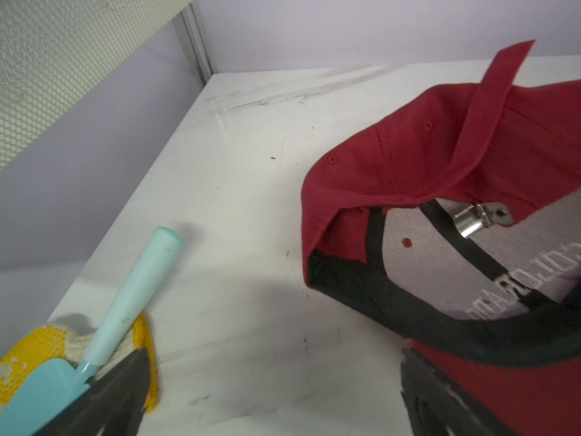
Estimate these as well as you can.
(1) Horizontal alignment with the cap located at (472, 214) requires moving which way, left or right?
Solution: Right.
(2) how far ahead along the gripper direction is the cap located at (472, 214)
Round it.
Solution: Something like 4 in.
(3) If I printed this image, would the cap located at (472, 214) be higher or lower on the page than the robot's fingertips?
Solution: In the image, the cap located at (472, 214) appears higher than the robot's fingertips.
